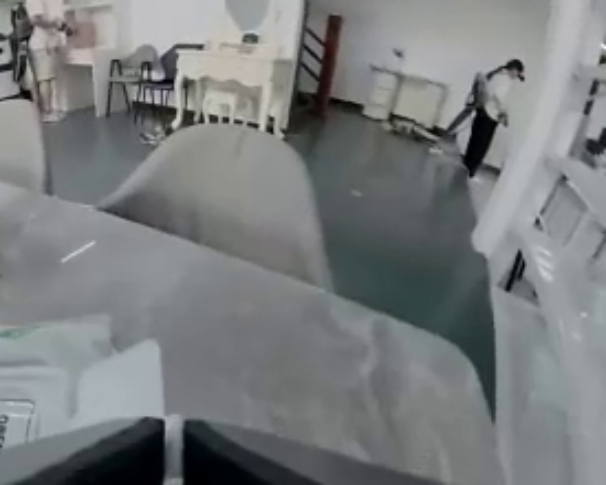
1. Compared with the spot at (272, 353), is the spot at (53, 38) farther from the camera? Yes or no?
Yes.
2. Compared with the spot at (102, 179), is the spot at (225, 42) farther from the camera? Yes or no?
Yes.
3. Compared with the spot at (408, 47), is the spot at (261, 34) farther from the camera? Yes or no?
No.
